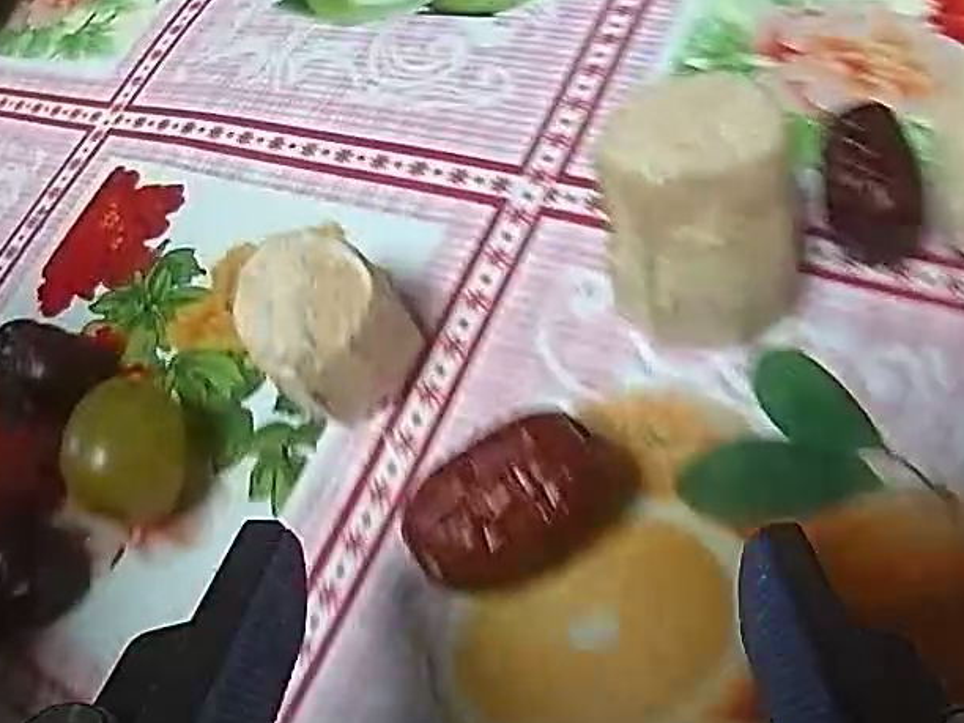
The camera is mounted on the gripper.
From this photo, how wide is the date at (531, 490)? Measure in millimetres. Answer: 21mm
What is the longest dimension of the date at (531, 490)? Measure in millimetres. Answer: 32mm
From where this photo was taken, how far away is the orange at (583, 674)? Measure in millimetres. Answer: 129mm
